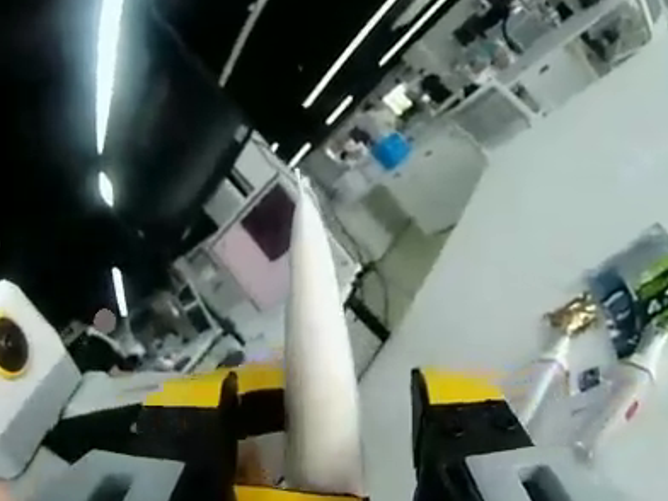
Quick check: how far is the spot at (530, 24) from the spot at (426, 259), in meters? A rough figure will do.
approx. 3.0 m

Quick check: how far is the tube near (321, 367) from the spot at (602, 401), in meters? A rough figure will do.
approx. 0.3 m

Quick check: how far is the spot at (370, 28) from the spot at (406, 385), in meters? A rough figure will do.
approx. 5.1 m

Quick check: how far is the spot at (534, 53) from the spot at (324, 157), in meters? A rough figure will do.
approx. 3.6 m

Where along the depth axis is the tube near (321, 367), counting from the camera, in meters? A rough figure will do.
approx. 0.1 m

